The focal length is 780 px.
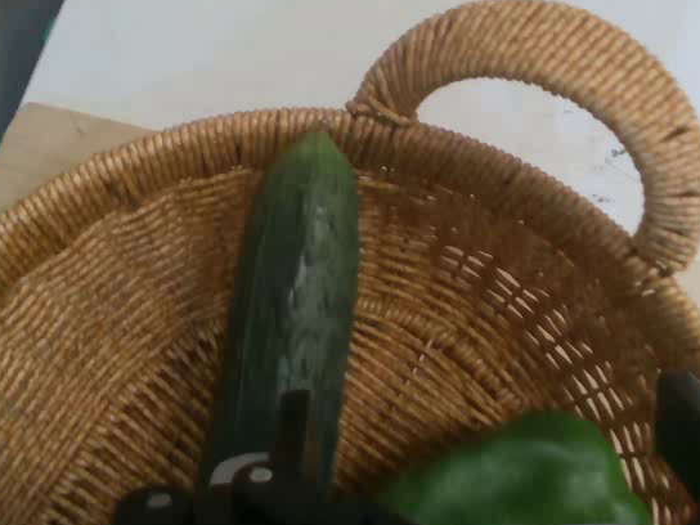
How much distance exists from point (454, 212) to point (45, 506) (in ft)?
0.582

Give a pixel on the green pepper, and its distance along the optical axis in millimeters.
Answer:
[530,476], 219 millimeters

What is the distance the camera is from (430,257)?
29.4 cm

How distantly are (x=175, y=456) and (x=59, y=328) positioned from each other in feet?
0.201

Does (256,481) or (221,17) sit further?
(221,17)

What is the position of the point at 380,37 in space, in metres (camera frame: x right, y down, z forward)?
(0.013, -0.097, 0.339)

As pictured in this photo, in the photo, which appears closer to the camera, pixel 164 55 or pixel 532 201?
pixel 532 201

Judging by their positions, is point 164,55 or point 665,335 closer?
point 665,335

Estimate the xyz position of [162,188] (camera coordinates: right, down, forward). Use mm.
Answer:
(-66, -26, 276)

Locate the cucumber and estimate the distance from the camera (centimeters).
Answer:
[300, 278], 21.2 centimeters

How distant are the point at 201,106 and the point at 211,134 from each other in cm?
6.2

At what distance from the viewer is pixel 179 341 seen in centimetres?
28.8

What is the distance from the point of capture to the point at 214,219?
28.6 cm

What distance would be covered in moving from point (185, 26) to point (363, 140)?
11.6cm

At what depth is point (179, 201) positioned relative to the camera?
0.281m

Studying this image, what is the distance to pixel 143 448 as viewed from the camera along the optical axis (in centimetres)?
27.9

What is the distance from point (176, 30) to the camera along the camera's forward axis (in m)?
0.335

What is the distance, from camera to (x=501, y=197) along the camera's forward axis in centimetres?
27.2

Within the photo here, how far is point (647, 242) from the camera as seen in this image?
9.53 inches
